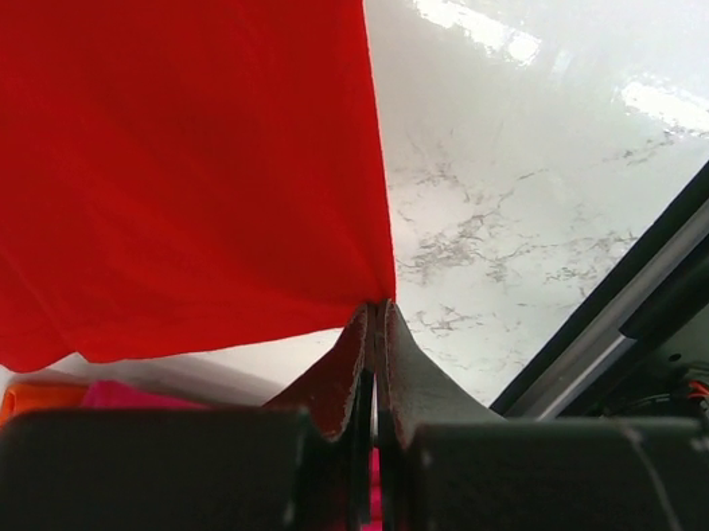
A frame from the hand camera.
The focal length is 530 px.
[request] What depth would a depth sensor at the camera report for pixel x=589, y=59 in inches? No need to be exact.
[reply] 6 inches
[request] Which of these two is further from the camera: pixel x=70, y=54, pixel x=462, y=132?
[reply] pixel x=462, y=132
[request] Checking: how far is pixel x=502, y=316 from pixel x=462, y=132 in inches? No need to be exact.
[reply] 4 inches
